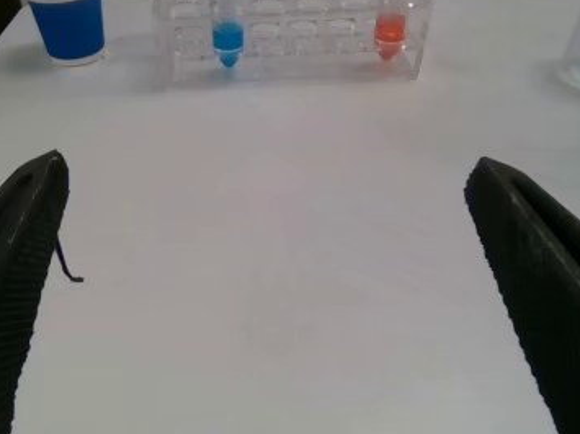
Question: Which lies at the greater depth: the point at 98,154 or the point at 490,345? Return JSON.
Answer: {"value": "point at 98,154"}

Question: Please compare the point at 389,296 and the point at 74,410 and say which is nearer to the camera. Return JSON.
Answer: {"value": "point at 74,410"}

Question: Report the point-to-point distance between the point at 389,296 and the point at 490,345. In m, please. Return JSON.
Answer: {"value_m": 0.056}

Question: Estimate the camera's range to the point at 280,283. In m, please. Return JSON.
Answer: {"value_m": 0.318}

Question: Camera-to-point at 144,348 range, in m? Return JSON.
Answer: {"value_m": 0.281}

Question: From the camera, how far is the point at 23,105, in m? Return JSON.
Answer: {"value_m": 0.450}

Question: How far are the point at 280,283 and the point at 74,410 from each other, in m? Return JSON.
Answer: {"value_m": 0.132}

